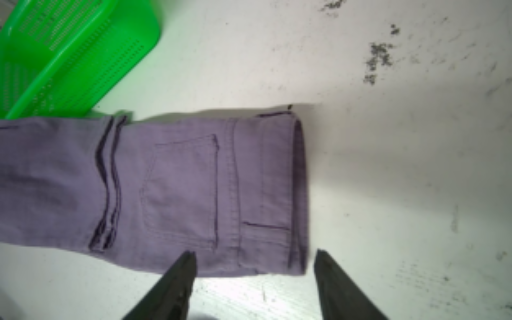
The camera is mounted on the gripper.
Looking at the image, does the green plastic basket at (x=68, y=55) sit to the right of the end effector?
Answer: no
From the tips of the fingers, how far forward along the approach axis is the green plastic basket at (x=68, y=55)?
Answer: around 0.241 m
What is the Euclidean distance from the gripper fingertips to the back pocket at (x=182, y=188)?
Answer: around 0.161 m
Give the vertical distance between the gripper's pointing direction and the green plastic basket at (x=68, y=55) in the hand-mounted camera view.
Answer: up: 0.094 m
